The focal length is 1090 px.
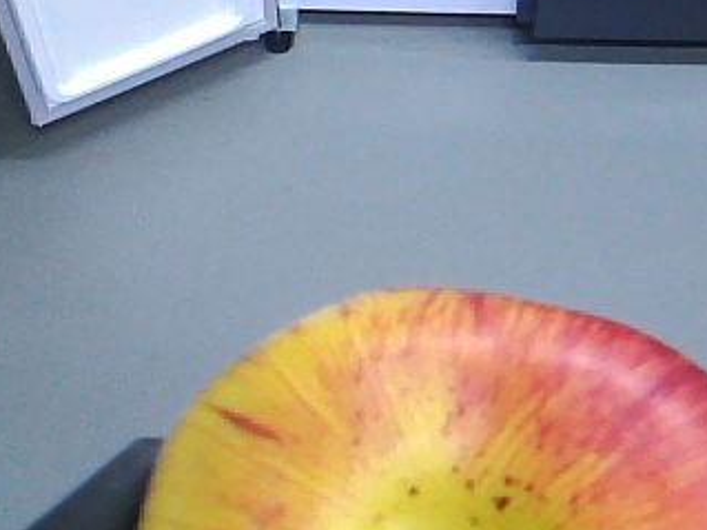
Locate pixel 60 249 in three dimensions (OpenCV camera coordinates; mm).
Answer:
(-372, -20, 1457)

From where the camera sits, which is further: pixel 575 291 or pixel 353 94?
pixel 353 94

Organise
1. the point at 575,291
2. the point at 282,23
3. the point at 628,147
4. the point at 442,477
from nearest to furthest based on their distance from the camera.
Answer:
the point at 442,477 < the point at 575,291 < the point at 628,147 < the point at 282,23

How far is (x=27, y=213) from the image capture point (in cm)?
149.3

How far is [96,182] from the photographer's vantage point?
1525 millimetres

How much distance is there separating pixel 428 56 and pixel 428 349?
1.599m

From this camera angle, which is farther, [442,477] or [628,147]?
[628,147]

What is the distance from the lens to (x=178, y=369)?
1.344 m

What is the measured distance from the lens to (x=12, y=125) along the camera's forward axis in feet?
5.228

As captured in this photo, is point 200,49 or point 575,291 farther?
point 200,49

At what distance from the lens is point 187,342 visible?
1366 mm

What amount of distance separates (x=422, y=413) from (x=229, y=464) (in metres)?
0.018

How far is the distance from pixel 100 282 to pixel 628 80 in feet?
2.694

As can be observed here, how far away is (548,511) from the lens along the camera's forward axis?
0.097 m

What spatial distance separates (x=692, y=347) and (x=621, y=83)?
47.6 centimetres

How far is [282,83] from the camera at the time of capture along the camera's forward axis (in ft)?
5.373

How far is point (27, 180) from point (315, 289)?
0.430 meters

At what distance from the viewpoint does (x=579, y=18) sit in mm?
1606

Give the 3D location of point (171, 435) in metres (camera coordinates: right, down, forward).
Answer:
(-0.018, 0.017, 0.110)

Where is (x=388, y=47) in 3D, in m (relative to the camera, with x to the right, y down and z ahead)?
(0.054, -0.334, 1.681)

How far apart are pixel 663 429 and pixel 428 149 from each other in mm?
1465

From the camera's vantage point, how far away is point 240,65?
1661mm

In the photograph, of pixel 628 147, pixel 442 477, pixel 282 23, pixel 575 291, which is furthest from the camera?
pixel 282 23
